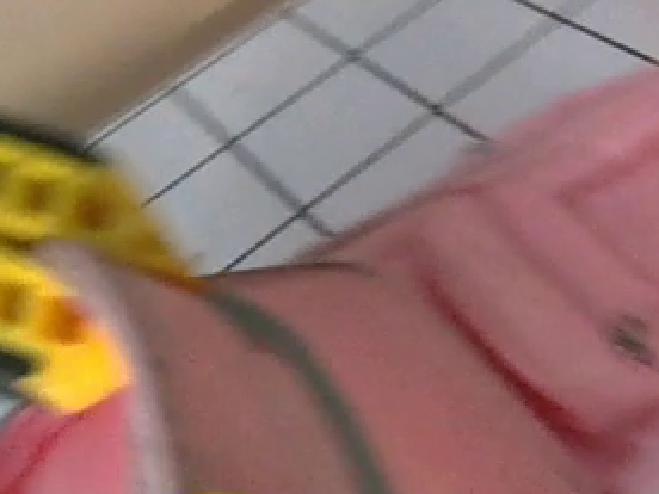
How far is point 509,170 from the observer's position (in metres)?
0.374

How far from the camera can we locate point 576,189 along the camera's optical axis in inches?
13.87

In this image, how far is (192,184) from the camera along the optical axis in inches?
23.78

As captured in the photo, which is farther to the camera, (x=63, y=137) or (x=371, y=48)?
(x=371, y=48)

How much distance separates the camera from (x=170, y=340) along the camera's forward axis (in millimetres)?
188

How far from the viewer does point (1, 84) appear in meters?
0.729

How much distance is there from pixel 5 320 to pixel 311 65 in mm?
453

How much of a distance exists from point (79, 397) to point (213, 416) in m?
0.049

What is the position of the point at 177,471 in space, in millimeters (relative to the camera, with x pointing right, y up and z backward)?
(-25, -38, -167)

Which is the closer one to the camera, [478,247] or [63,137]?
[63,137]

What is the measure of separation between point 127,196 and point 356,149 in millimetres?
337

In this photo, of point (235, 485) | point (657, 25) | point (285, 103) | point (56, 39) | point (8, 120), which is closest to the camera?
point (235, 485)

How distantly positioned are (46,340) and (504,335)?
15.7 centimetres

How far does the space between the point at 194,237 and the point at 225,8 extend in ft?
0.915

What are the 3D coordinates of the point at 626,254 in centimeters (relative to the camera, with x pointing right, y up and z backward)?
(10.5, -0.3, -32.2)

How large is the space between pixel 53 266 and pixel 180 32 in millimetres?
586

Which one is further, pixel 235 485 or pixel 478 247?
pixel 478 247

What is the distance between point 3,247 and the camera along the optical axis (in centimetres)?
21.7

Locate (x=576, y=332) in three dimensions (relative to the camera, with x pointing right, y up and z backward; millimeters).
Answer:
(81, -28, -304)

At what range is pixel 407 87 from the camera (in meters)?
0.583

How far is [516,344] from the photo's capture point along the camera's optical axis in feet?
1.023

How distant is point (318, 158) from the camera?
570 millimetres

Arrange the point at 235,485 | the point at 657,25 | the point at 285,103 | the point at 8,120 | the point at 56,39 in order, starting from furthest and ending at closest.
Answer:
1. the point at 56,39
2. the point at 285,103
3. the point at 657,25
4. the point at 8,120
5. the point at 235,485
